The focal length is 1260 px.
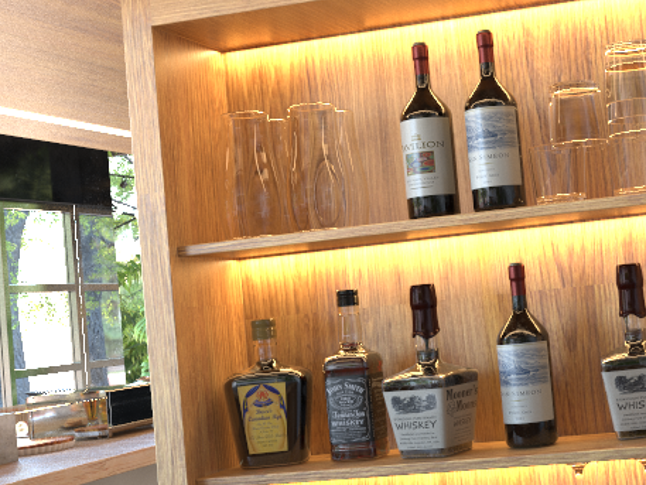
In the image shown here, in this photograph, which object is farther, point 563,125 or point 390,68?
point 390,68

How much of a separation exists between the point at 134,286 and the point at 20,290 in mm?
1155

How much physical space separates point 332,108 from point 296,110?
6 cm

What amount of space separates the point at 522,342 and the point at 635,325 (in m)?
0.18

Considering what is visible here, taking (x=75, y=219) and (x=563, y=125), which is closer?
(x=563, y=125)

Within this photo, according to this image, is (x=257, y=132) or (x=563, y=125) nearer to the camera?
(x=563, y=125)

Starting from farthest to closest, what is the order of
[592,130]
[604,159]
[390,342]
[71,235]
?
[71,235] → [390,342] → [604,159] → [592,130]

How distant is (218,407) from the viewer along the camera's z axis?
2.22 metres

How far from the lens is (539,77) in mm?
2130

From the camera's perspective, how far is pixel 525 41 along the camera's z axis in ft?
7.03

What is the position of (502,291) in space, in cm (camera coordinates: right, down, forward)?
(31, 9, 215)

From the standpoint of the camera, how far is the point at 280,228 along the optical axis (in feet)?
6.99

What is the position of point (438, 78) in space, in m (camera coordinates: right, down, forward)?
(0.20, -0.29, 2.20)

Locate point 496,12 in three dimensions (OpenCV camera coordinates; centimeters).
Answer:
(30, -40, 216)

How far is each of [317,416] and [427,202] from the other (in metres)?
0.48

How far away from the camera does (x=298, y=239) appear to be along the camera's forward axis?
2.07 m

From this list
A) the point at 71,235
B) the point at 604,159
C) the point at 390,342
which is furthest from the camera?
the point at 71,235

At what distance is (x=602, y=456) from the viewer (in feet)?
6.11

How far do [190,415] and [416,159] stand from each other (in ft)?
1.83

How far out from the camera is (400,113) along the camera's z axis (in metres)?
2.08

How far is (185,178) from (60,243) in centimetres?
978

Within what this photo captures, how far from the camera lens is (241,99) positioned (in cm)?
235

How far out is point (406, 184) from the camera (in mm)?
2065
